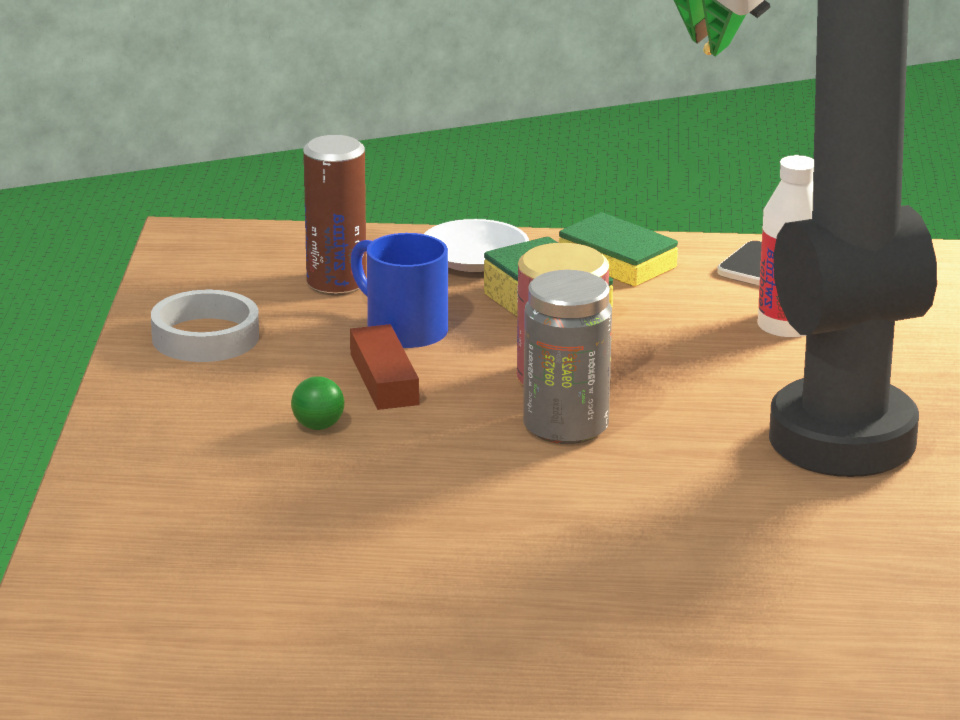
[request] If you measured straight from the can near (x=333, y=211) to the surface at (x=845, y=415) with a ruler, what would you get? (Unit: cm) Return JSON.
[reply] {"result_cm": 51}
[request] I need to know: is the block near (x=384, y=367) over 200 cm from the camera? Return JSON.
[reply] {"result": true}
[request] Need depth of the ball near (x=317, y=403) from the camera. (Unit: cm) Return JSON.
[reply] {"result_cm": 230}
